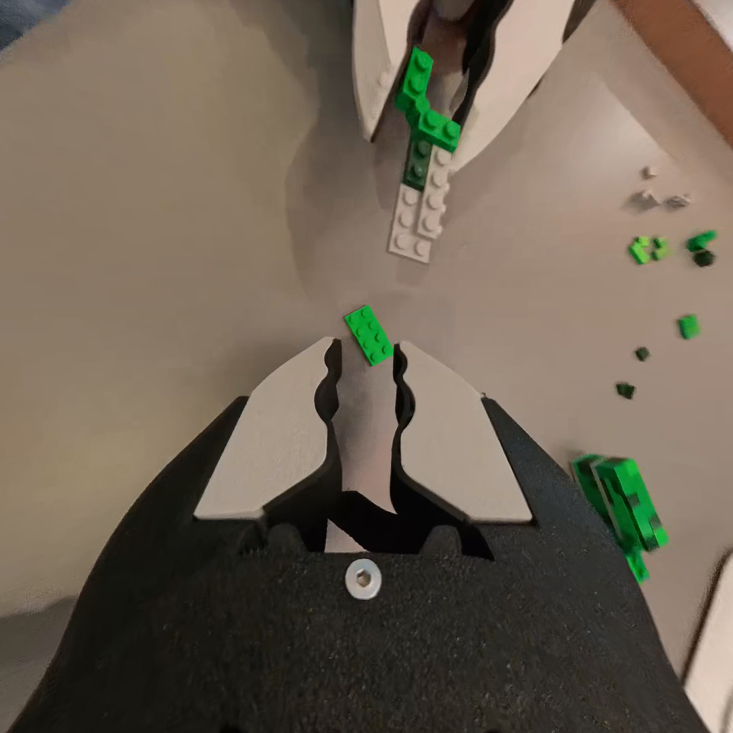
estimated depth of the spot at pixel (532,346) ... 207 millimetres
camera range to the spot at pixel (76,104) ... 149 millimetres
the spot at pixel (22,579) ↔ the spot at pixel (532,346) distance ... 290 millimetres
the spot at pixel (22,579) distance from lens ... 133 millimetres
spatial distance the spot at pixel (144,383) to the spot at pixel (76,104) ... 139 millimetres
